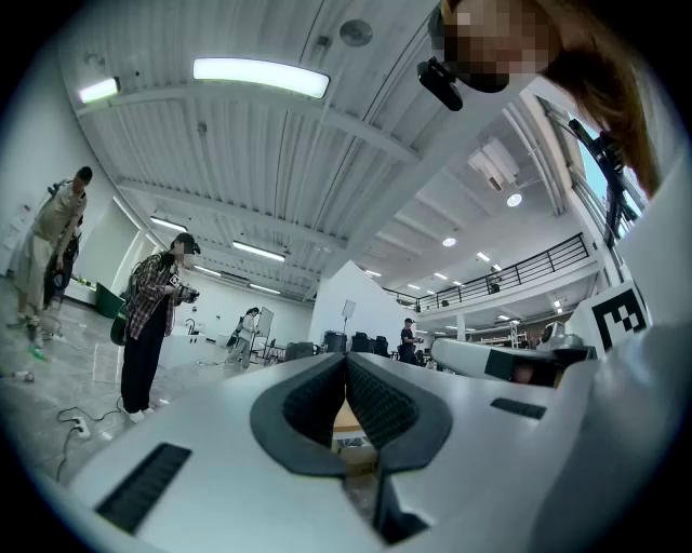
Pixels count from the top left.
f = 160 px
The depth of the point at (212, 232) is 10.5 feet.
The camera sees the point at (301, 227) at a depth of 9.2 feet.
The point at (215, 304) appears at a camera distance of 14.8 feet.
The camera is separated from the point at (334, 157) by 5.5 feet.
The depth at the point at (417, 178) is 5.0 feet.
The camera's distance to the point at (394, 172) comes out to 5.8 feet.
